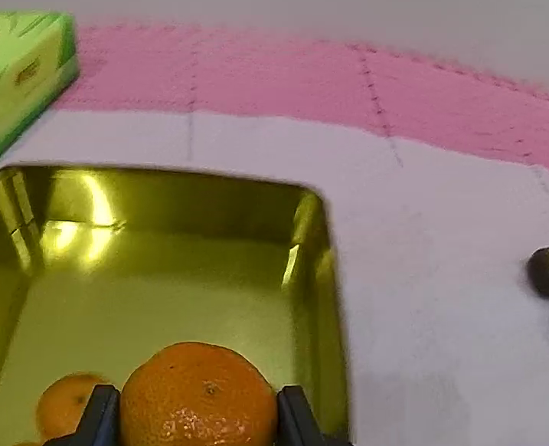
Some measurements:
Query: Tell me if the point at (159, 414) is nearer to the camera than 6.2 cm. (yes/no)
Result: no
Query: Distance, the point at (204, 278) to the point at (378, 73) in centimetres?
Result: around 29.0 cm
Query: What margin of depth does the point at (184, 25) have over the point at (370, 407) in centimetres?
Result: around 22.6 cm
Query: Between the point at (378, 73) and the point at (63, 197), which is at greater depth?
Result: the point at (378, 73)
